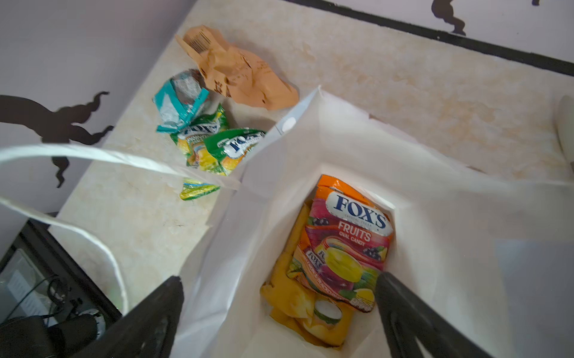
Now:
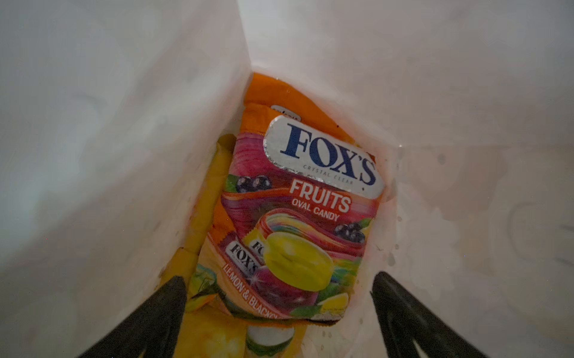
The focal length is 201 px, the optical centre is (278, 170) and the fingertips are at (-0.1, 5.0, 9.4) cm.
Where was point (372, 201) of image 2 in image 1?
[383, 237]
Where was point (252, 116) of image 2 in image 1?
[320, 191]
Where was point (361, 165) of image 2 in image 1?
[376, 217]
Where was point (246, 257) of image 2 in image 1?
[315, 259]
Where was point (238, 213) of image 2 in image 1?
[312, 236]
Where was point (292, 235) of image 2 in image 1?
[339, 250]
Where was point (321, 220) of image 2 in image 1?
[355, 244]
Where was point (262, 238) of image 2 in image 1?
[324, 249]
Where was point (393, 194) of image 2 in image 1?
[396, 234]
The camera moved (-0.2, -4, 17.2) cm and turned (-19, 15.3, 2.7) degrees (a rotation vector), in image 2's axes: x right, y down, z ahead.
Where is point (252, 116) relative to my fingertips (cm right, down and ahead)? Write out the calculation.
Match in image 1: (320, 191)
Lens distortion: small, but non-square pixels can throw off triangulation
Depth ≈ 13.6 cm
Right of the camera ≈ -1.8 cm
Down from the camera ≈ -3.4 cm
Offset = (right, down, depth) - fingertips = (-1.8, -3.4, 13.6) - (-0.1, 5.0, 9.4) = (-1.7, -8.4, 4.2) cm
Between the fingers? no
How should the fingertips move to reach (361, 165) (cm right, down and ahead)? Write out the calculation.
Match in image 1: (376, 217)
Lens distortion: small
With the camera's turn undone = (376, 217) rotated by (19, -15.3, -2.7) degrees = (315, 145)
Parallax in x = 315 - 361 = -46 px
Pixels from centre = 315 - 278 = 37 px
Depth = (focal length · move right - pixels from centre · move ahead) / parallax = (201 · (-0.2) - 37 · 17.2) / (-46) = (-40.2 - 636.4) / (-46) = -676.6 / (-46) = 14.7 cm
Right of the camera = (x - centre x) · depth / focal length = (361 - 278) · 14.7 / 201 = 6.1 cm
Down from the camera = (y - centre y) · depth / focal length = (165 - 170) · 14.7 / 201 = -0.4 cm
Offset = (right, down, depth) - fingertips = (6.1, -0.4, 14.7) - (-0.1, 5.0, 9.4) = (6.2, -5.4, 5.3) cm
Between the fingers? no
